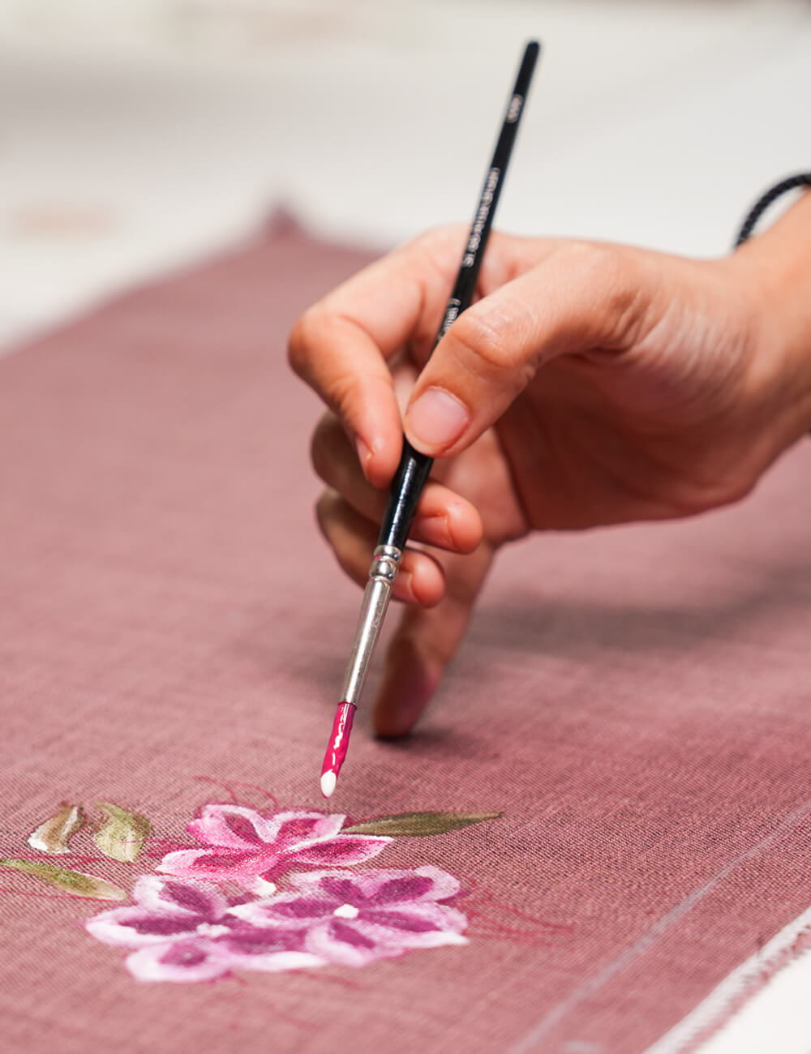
The range from the camera to the black brush handle is forty-nine centimetres.
The camera sees the point at (577, 776) at a depth of forty-six centimetres.
The estimated depth of the paintbrush from the camera is forty-six centimetres.
The point at (278, 760) and the point at (566, 497) differ in depth, and the closer of them is the point at (278, 760).
